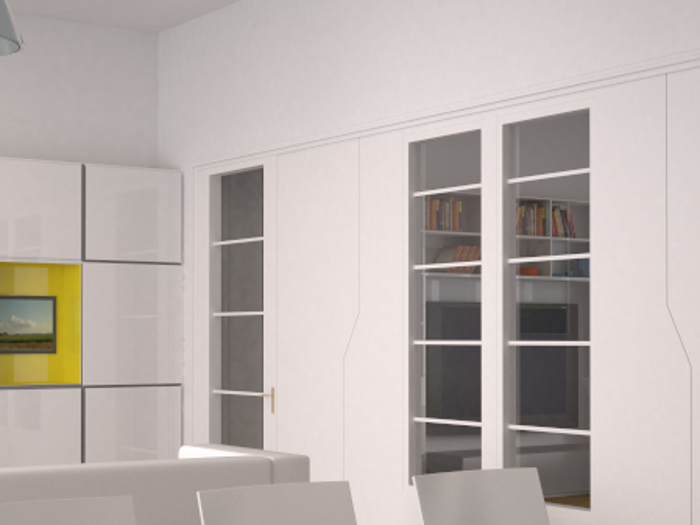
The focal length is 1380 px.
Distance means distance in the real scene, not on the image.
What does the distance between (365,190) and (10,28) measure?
12.0ft

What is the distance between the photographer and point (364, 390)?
304 inches

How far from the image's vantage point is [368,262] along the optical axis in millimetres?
7733

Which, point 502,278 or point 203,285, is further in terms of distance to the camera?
point 203,285

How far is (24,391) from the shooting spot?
8819 mm

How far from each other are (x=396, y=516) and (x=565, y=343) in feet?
5.17

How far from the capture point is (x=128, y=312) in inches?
365

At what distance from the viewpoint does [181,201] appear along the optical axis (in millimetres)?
9561

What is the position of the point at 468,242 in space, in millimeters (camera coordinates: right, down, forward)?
(605, -102, 7095)

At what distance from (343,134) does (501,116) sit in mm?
1315

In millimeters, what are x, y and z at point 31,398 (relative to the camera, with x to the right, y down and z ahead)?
(-2051, 875, 8848)

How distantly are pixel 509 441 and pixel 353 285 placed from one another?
151 centimetres

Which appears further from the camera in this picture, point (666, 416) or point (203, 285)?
point (203, 285)

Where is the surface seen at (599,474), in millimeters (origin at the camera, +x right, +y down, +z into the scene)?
(1124, 957, 6218)

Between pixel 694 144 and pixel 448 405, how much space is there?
2.05m

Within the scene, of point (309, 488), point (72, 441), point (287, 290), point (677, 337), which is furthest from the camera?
point (72, 441)

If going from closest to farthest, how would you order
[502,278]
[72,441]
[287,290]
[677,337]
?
[677,337], [502,278], [287,290], [72,441]

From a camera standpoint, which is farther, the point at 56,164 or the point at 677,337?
the point at 56,164

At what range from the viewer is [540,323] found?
261 inches

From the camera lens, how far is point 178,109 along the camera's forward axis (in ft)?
31.7

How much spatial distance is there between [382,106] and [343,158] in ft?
1.47

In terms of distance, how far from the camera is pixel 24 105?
9328 mm

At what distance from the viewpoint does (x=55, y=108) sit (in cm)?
946
